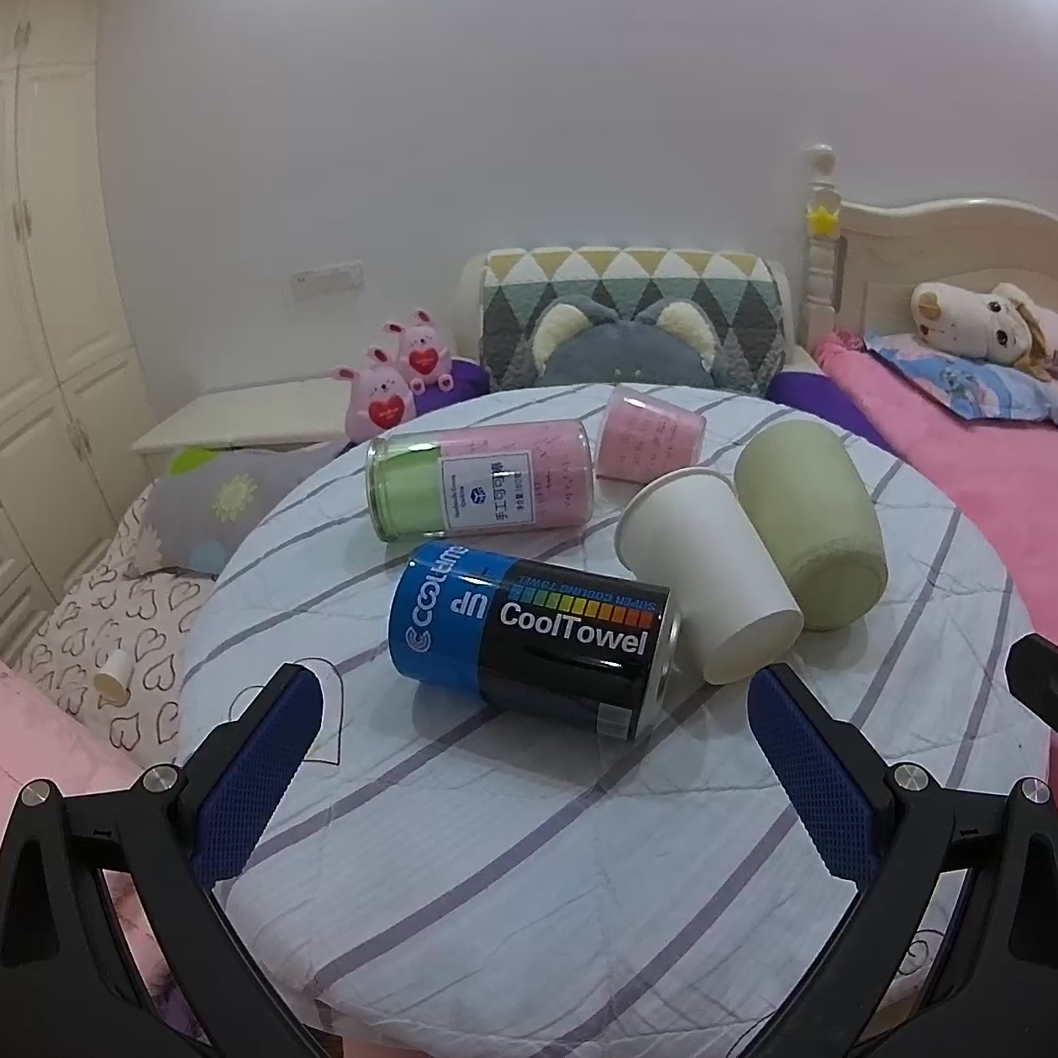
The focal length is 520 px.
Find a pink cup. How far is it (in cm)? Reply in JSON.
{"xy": [649, 437], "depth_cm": 33.5}
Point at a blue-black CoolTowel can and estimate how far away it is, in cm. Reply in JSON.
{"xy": [535, 639], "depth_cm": 18.6}
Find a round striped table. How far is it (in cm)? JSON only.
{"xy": [544, 849], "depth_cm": 16.3}
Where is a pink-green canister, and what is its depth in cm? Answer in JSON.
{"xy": [481, 487], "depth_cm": 29.5}
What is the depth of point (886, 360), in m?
0.967
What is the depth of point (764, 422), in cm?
43.7
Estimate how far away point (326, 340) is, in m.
1.376
